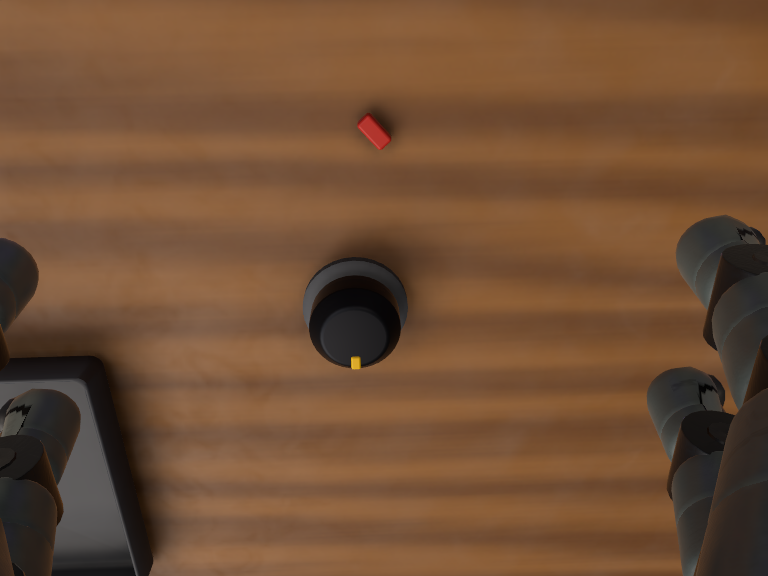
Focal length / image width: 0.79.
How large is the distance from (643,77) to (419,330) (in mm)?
203

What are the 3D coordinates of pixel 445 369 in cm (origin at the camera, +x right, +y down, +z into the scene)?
(4.3, 5.7, 42.6)

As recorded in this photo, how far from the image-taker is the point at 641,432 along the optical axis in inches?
17.96

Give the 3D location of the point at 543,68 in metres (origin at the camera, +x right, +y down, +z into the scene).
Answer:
(0.089, -0.122, 0.342)

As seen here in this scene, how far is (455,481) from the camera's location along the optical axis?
471 millimetres

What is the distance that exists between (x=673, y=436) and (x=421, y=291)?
0.904 ft

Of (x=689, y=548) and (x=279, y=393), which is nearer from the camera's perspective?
(x=689, y=548)

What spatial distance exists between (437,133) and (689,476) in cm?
27.4

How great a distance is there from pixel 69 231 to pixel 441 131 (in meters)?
0.23

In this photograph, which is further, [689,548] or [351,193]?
[351,193]

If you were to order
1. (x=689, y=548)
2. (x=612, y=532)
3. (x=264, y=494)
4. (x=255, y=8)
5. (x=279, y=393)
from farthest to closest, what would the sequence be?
1. (x=612, y=532)
2. (x=264, y=494)
3. (x=279, y=393)
4. (x=255, y=8)
5. (x=689, y=548)

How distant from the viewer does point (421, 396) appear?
1.429ft

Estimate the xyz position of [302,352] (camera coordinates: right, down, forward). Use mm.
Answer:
(-55, 44, 417)

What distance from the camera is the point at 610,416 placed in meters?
0.45

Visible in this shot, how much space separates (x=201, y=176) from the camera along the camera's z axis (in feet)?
1.19

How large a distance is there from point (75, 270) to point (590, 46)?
0.33 metres

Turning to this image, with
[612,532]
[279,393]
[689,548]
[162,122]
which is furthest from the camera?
[612,532]

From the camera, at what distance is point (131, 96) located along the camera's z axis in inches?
13.43

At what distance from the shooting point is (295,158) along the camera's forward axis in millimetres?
359

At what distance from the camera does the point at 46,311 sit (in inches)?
15.62

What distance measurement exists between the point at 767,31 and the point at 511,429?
294mm

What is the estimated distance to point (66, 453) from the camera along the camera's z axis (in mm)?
132
